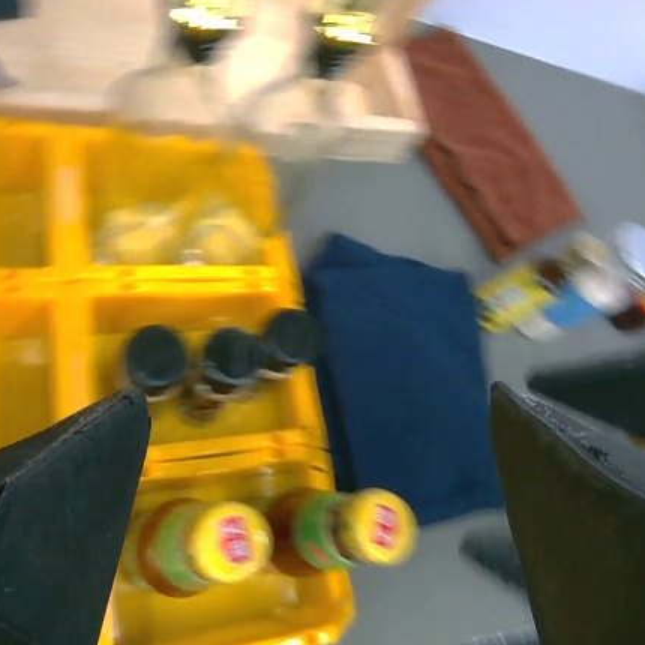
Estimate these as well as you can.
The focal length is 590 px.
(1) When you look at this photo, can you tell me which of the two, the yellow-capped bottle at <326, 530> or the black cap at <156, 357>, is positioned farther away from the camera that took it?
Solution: The more distant is the black cap.
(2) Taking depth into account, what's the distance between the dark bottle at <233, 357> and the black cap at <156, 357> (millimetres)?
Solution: I'd say 46 millimetres.
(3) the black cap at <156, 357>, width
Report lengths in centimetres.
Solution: 3.3 centimetres
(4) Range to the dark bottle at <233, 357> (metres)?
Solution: It's about 0.362 metres away.
